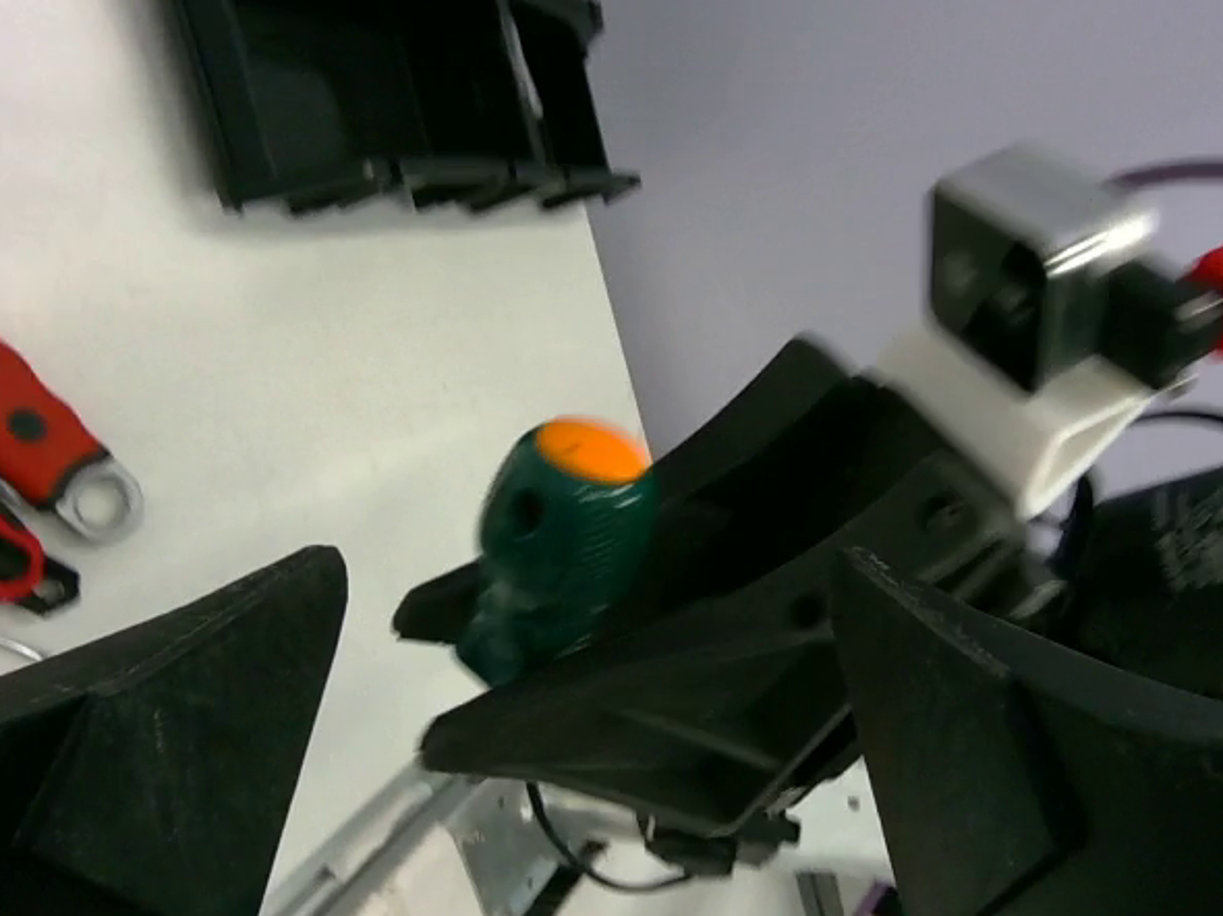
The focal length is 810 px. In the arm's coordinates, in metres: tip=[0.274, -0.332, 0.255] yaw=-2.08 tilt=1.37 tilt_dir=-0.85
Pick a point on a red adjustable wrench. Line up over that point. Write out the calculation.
Red adjustable wrench: pixel (19, 438)
Where the gripper would land: (580, 564)
Gap right in the picture ≈ -0.004 m
Gap up in the picture ≈ 0.069 m
Picture right, in the arm's axes = (cos(yaw), sin(yaw)) = (cos(-2.08), sin(-2.08)) = (-0.487, -0.873)
Picture up, in the arm's axes = (-sin(yaw), cos(yaw)) = (0.873, -0.487)
Move = gap right · picture right + gap up · picture up = -0.004 · (-0.487, -0.873) + 0.069 · (0.873, -0.487) = (0.062, -0.030) m
New position = tip + move = (0.274, -0.332) + (0.062, -0.030) = (0.336, -0.362) m
Length of the move = √(0.062² + (-0.030)²) = 0.069 m
Lined up to begin with (within 0.02 m)? 0.069 ≥ 0.02, so no
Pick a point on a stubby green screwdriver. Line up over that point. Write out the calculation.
Stubby green screwdriver: pixel (573, 500)
Where the gripper would land: (580, 564)
Gap right in the picture ≈ -0.007 m
Gap up in the picture ≈ 0.011 m
Picture right, in the arm's axes = (cos(yaw), sin(yaw)) = (cos(-2.08), sin(-2.08)) = (-0.487, -0.873)
Picture up, in the arm's axes = (-sin(yaw), cos(yaw)) = (0.873, -0.487)
Move = gap right · picture right + gap up · picture up = -0.007 · (-0.487, -0.873) + 0.011 · (0.873, -0.487) = (0.013, 0.001) m
New position = tip + move = (0.274, -0.332) + (0.013, 0.001) = (0.287, -0.331) m
Length of the move = √(0.013² + 0.001²) = 0.013 m
Lined up to begin with (within 0.02 m)? 0.013 < 0.02, so yes
